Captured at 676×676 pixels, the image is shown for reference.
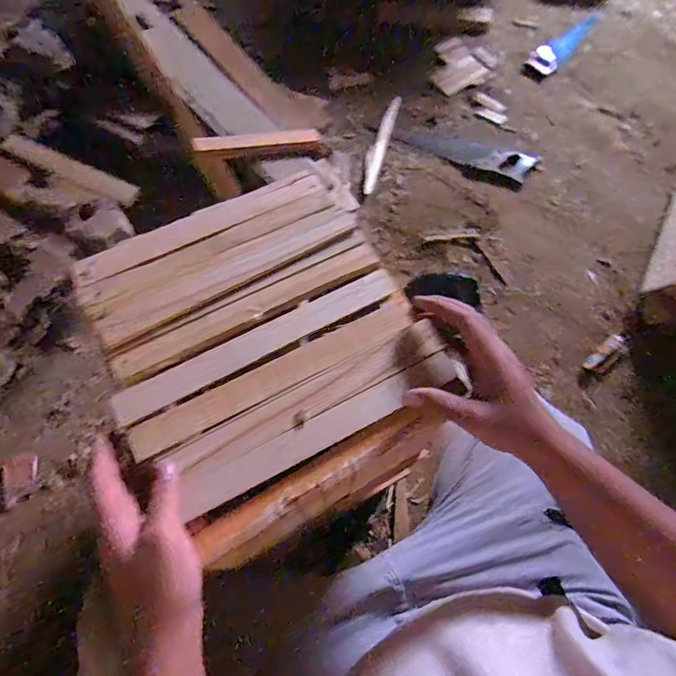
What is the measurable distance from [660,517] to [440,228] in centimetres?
88.5

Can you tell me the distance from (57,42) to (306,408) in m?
1.10

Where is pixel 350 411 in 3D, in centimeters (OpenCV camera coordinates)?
(1.2, 7.0, 41.1)

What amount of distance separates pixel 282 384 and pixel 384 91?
1259 mm

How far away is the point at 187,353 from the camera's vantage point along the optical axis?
1.415 feet

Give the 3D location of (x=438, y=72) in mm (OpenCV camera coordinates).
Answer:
(316, -830, 1352)

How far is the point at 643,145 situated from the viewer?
4.138 feet

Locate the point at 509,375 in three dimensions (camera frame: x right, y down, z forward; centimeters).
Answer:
(15.9, 3.5, 39.9)

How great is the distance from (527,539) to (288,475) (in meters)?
0.33

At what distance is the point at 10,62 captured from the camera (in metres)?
0.95

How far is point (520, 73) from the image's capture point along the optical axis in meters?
1.41

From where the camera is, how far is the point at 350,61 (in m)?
1.33

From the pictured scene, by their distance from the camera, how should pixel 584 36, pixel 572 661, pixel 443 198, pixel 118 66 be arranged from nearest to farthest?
pixel 572 661, pixel 118 66, pixel 443 198, pixel 584 36

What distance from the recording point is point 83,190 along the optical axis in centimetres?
90.4

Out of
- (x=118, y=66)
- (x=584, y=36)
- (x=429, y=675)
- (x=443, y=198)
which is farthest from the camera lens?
(x=584, y=36)

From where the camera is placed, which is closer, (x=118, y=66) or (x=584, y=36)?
(x=118, y=66)

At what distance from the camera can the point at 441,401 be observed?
1.268 feet

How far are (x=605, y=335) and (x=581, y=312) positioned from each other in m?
0.08

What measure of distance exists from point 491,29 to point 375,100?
19.51 inches

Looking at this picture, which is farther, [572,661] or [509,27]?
[509,27]

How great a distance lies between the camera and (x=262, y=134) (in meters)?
1.14

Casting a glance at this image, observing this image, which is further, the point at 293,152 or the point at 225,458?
the point at 293,152

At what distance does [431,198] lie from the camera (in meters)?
1.23
